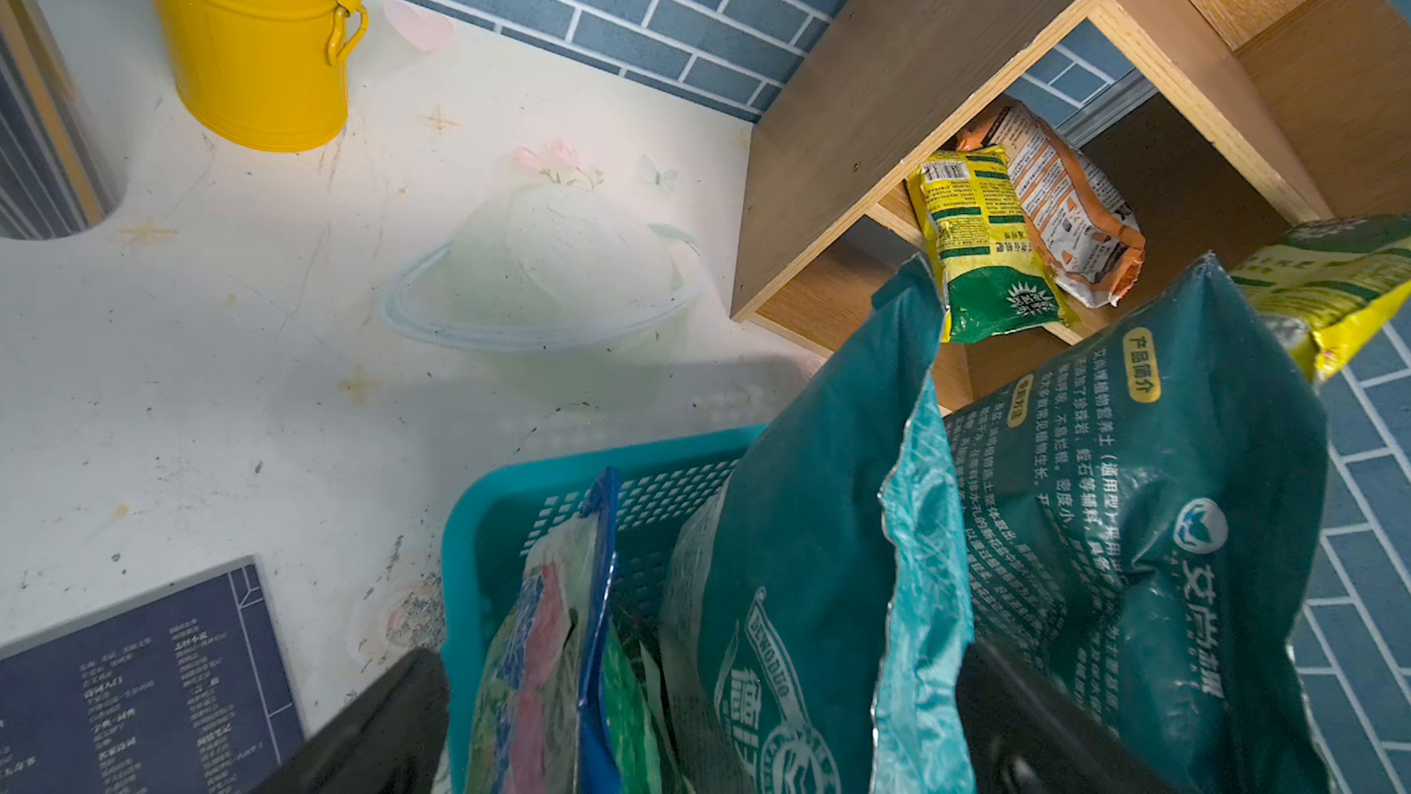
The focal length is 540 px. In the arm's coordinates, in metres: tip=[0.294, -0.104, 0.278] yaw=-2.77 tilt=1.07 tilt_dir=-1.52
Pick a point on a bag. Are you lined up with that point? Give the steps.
Bag: at (1140, 465)
Spot straight below the gripper: (461, 663)
Offset right in the picture ~ 0.165 m
Offset up in the picture ~ 0.054 m
Picture right, in the arm's axes = (cos(yaw), sin(yaw)) = (cos(-2.77), sin(-2.77)) = (-0.932, -0.363)
Picture up, in the arm's axes = (-sin(yaw), cos(yaw)) = (0.363, -0.932)
Move = offset right * picture right + offset up * picture up = 0.165 * (-0.932, -0.363) + 0.054 * (0.363, -0.932) = (-0.134, -0.110) m
New position = tip + move = (0.294, -0.104) + (-0.134, -0.110) = (0.160, -0.214) m
Length of the move = sqrt((-0.134)**2 + (-0.110)**2) = 0.173 m
Lined up (within 0.02 m)? 0.173 >= 0.02, so no
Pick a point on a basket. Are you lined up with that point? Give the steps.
Basket: at (521, 498)
Spot straight below the gripper: (461, 663)
Offset right in the picture ~ 0.001 m
Offset up in the picture ~ 0.065 m
Picture right, in the arm's axes = (cos(yaw), sin(yaw)) = (cos(-2.77), sin(-2.77)) = (-0.932, -0.363)
Picture up, in the arm's axes = (-sin(yaw), cos(yaw)) = (0.363, -0.932)
Move = offset right * picture right + offset up * picture up = 0.001 * (-0.932, -0.363) + 0.065 * (0.363, -0.932) = (0.023, -0.061) m
New position = tip + move = (0.294, -0.104) + (0.023, -0.061) = (0.317, -0.165) m
Length of the move = sqrt(0.023**2 + (-0.061)**2) = 0.065 m
Lined up (within 0.02 m)? 0.065 >= 0.02, so no
